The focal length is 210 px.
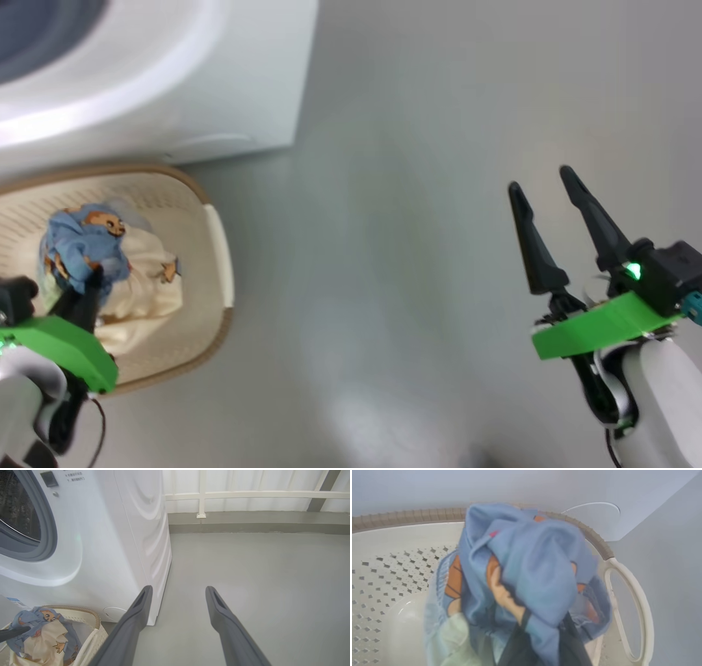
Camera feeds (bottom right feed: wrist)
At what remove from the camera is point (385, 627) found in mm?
280

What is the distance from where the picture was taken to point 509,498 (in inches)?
8.70

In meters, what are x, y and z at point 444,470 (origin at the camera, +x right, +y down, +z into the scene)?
(-0.068, -0.081, 0.183)

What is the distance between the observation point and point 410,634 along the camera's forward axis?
295 mm

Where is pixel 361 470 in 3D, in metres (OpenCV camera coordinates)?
(-0.130, -0.077, 0.177)

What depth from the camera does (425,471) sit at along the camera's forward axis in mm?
182

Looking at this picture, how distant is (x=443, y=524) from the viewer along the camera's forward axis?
0.704ft

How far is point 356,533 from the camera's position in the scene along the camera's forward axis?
7.76 inches

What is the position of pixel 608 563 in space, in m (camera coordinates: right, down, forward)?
(0.089, -0.005, 0.219)

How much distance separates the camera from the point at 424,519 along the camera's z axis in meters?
0.21

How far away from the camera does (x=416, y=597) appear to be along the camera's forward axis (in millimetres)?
310

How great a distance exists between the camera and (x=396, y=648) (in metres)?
0.28
